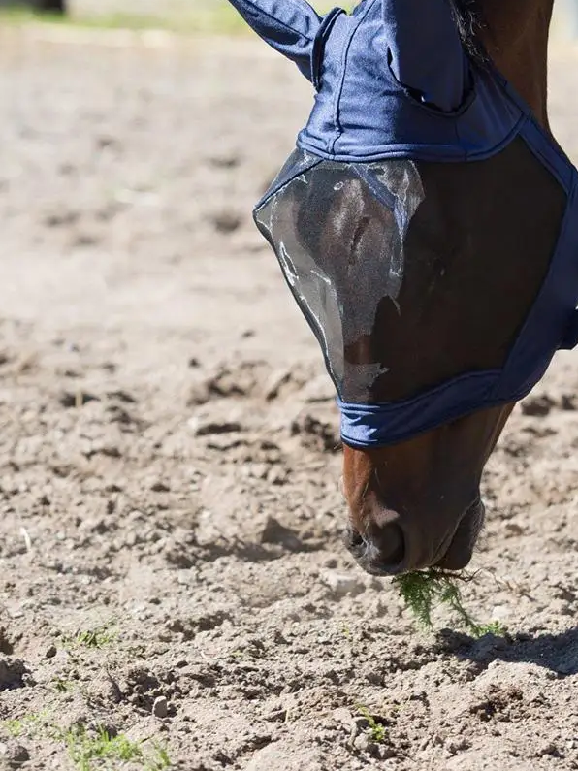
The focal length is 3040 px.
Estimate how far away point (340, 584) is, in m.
5.38
